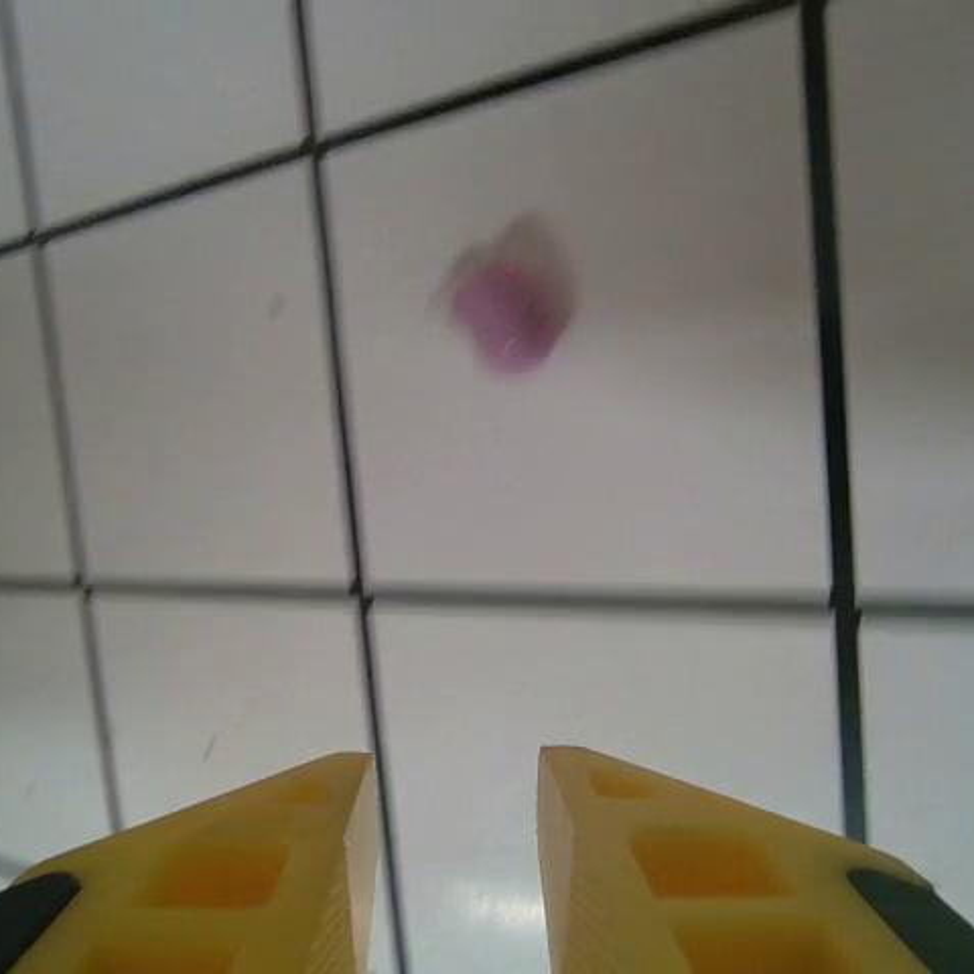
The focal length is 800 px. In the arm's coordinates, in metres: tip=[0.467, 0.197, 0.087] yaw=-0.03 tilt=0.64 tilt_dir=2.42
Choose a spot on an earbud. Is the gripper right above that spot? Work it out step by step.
Earbud: at (506, 309)
Where the gripper would land: (636, 649)
Error right in the picture: about -0.019 m
Error up in the picture: about 0.064 m
Picture right, in the arm's axes = (cos(yaw), sin(yaw)) = (cos(-0.03), sin(-0.03)) = (1.000, -0.030)
Picture up, in the arm's axes = (-sin(yaw), cos(yaw)) = (0.030, 1.000)
Move = error right * picture right + error up * picture up = -0.019 * (1.000, -0.030) + 0.064 * (0.030, 1.000) = (-0.017, 0.065) m
Target = tip + move = (0.467, 0.197) + (-0.017, 0.065) = (0.450, 0.262) m
Length of the move = sqrt((-0.017)^2 + 0.065^2) = 0.067 m
Lined up (within 0.02 m)? 0.067 >= 0.02, so no
